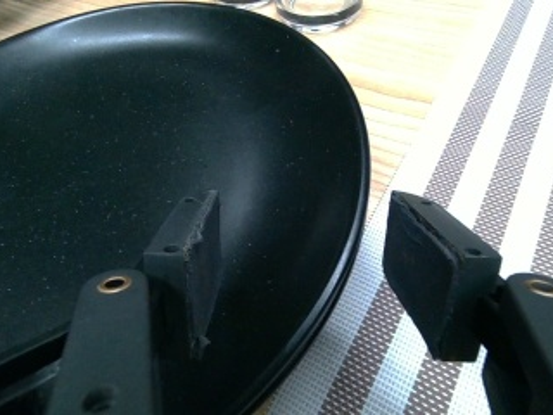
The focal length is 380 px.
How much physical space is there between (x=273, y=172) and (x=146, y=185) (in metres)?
0.050

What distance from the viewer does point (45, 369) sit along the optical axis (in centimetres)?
6.1

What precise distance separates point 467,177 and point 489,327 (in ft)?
0.365

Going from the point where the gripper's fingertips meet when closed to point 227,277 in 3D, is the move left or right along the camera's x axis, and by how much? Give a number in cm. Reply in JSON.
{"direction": "left", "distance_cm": 2.2}

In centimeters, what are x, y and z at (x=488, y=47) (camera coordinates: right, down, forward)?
(12.1, -9.1, 21.4)

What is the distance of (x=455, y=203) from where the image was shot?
0.518 feet

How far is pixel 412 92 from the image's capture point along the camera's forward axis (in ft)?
0.653

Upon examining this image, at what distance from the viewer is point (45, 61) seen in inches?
7.45

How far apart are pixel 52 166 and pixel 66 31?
0.081m

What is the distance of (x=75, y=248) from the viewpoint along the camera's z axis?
0.124 m

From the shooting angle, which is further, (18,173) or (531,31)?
(531,31)

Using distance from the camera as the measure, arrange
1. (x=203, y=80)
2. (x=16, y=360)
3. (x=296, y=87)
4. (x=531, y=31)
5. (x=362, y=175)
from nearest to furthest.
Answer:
(x=16, y=360), (x=362, y=175), (x=296, y=87), (x=203, y=80), (x=531, y=31)

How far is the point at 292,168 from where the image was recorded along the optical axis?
0.426ft

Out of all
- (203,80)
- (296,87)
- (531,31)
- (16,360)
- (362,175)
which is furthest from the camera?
(531,31)

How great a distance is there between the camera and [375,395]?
120 mm

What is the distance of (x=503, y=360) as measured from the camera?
6.5 centimetres

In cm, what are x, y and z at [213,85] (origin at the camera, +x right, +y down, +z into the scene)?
(-3.0, -5.7, 17.5)

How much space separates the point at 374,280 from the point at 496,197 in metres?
0.065

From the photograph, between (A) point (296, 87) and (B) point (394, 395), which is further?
(A) point (296, 87)

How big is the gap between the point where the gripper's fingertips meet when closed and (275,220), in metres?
0.009

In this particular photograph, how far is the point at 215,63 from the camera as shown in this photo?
182 millimetres

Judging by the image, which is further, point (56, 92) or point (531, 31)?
point (531, 31)

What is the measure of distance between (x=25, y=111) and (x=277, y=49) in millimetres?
124

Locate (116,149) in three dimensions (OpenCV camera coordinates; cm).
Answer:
(-6.9, -2.5, 16.2)

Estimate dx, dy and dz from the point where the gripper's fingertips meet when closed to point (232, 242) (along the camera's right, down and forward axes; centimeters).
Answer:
(-2.1, 0.5, 0.7)

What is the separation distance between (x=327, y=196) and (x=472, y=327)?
0.049 m

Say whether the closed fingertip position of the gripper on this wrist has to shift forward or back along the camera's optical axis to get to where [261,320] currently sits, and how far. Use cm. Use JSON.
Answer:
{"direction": "back", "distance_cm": 2.4}
